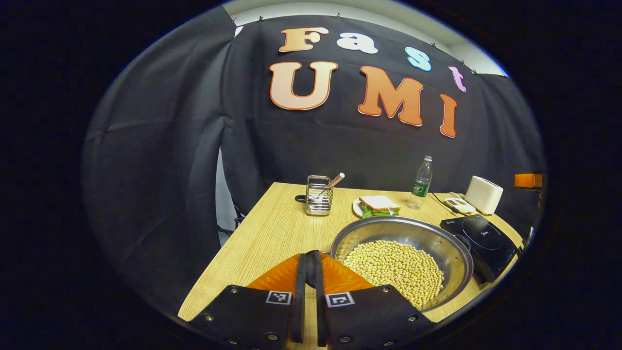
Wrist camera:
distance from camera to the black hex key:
Not visible
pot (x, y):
(401, 257)
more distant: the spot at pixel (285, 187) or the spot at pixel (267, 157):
The spot at pixel (267, 157)
